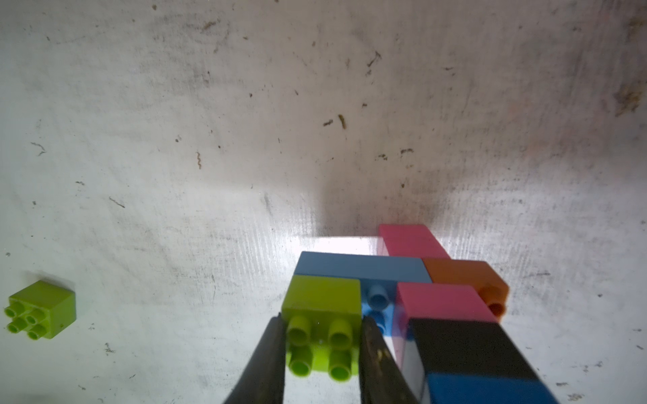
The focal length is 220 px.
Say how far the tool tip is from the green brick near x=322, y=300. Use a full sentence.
Measured from the fingertips, the green brick near x=322, y=300 is 0.015 m away.
